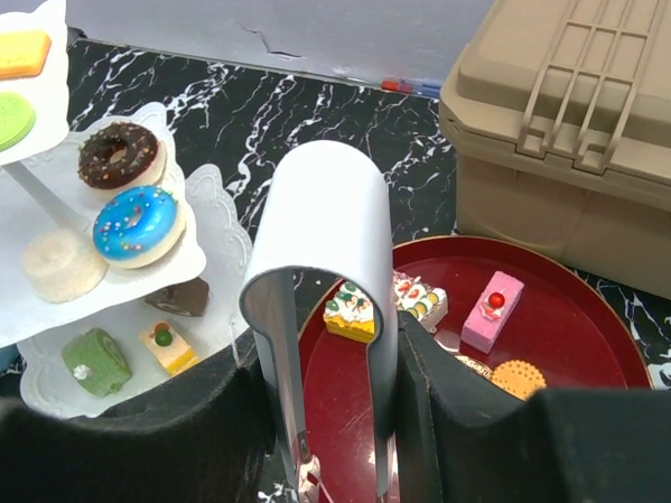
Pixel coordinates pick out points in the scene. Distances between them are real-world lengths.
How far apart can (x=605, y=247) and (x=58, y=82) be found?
422 mm

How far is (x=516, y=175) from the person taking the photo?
0.374 meters

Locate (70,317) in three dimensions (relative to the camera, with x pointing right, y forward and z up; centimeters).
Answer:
(-19.2, 36.0, -4.8)

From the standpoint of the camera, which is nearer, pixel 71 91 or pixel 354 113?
pixel 354 113

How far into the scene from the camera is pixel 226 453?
0.263ft

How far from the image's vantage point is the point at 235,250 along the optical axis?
1.729 feet

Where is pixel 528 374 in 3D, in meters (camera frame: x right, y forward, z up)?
(0.165, 0.402, -0.105)

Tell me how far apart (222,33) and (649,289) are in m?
0.633

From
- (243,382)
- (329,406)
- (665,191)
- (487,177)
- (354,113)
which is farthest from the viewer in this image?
(354,113)

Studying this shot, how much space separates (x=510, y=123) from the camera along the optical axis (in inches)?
12.81

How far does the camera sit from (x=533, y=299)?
451 mm

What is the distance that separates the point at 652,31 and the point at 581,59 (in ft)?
0.178

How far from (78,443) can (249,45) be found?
738mm

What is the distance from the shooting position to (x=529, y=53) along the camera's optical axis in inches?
12.52

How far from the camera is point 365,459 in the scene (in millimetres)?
398

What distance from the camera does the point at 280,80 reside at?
0.678 metres

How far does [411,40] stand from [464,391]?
1.943 feet

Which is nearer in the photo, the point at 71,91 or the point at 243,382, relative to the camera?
the point at 243,382

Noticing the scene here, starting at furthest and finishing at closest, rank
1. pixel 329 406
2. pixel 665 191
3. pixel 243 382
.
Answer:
pixel 329 406
pixel 665 191
pixel 243 382

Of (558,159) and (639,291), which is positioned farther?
(639,291)

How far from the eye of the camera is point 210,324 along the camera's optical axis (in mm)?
489

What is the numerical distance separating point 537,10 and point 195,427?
0.373m

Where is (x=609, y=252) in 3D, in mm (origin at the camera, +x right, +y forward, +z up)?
(238, 406, -1)
